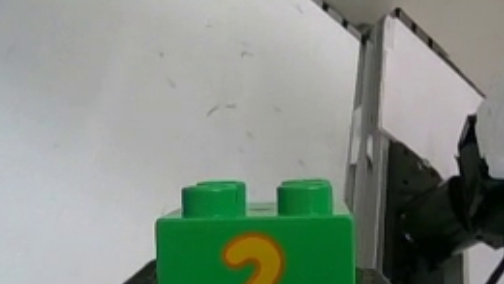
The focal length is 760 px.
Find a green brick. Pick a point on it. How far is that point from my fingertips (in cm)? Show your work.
Where the fingertips would meet: at (263, 282), depth ≈ 14.9 cm
Green brick: at (217, 246), depth ≈ 12.2 cm
Forward = object depth − fingertip depth = 12.2 − 14.9 = -2.7 cm
Right of the fingertips ≈ -0.6 cm
Down from the fingertips ≈ -0.9 cm
Total distance = √(forward² + right² + down²) = √((-2.7)² + (-0.6)² + (-0.9)²) = 2.9 cm
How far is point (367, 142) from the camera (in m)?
0.722
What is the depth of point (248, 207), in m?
0.135
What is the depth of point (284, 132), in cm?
63.9
